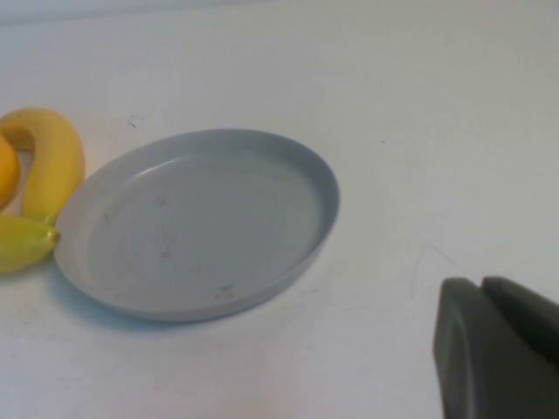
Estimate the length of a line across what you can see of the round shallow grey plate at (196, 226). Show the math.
Physical size ≈ 18.7 cm
Edge pixels: (55, 254), (338, 197)
Size in the image = √((338 - 55)² + (254 - 197)²) = 289 px
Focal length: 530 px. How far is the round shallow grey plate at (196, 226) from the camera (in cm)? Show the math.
Distance = focal length · physical size / size in the image = 530 · 18.7 / 289 = 34.3 cm
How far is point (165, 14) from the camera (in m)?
0.72
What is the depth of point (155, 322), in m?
0.30
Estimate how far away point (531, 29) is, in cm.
56.4
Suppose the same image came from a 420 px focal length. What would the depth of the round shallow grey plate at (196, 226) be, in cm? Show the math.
Distance = focal length · physical size / size in the image = 420 · 18.7 / 289 = 27.2 cm
